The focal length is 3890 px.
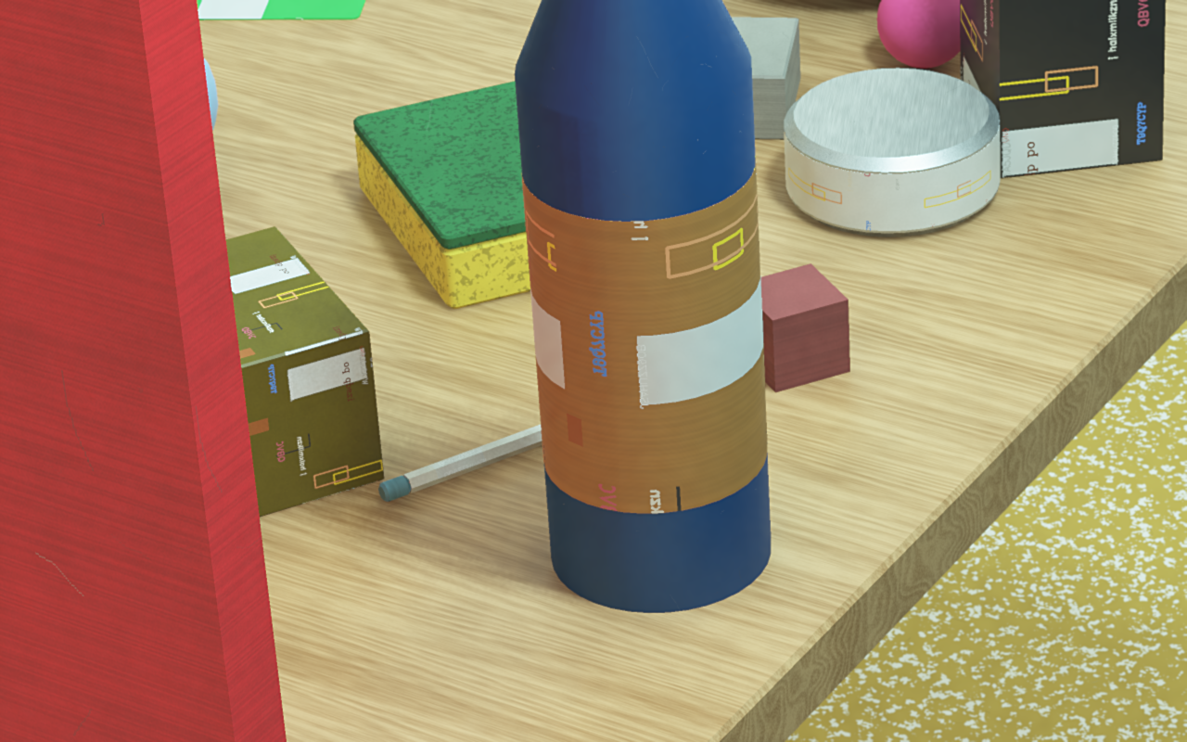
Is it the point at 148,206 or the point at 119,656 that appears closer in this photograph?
the point at 148,206

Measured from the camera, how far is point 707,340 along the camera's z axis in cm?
125.9

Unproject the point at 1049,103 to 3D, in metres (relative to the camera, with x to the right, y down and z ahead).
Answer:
(0.180, -0.106, 1.541)

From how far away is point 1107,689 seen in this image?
2.305 m

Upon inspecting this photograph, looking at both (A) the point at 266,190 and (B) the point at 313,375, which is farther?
(A) the point at 266,190

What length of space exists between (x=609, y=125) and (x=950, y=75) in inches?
17.70

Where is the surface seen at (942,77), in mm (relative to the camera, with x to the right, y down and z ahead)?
(140, -117, 1559)

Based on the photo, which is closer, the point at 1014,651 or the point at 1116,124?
the point at 1116,124

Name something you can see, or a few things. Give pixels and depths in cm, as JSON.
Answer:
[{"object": "sponge", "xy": [452, 189], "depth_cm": 150.6}, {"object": "block", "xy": [803, 328], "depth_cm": 141.7}]

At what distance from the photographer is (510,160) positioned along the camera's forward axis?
1524 millimetres

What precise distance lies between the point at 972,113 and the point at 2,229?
659mm

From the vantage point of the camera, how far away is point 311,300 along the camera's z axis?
1377 millimetres

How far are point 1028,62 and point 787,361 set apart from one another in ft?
0.622

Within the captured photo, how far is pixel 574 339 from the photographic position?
1.262 metres

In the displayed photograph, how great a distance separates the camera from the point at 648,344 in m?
1.254

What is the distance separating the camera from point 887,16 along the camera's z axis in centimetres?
162.7

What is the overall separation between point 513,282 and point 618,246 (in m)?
0.260

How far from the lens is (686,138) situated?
4.002 feet
